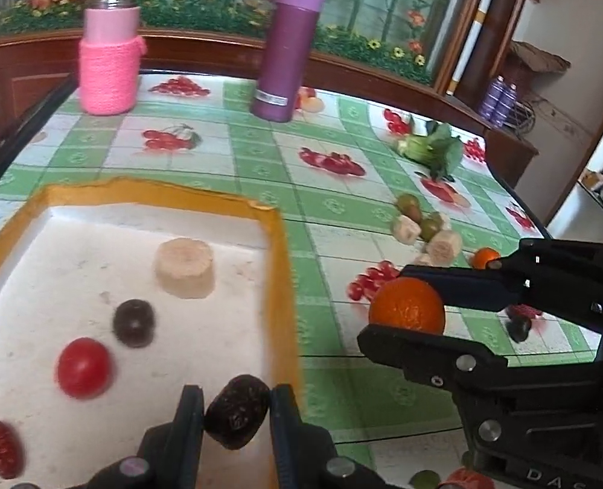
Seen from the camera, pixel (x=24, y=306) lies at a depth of 182 millimeters.
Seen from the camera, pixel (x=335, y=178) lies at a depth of 427 millimeters.
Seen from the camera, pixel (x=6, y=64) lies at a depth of 865 millimeters.
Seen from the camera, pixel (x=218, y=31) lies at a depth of 1120 millimeters.
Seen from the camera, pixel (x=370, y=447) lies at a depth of 191 millimeters.
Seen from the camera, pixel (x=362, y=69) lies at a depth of 1283 millimeters.
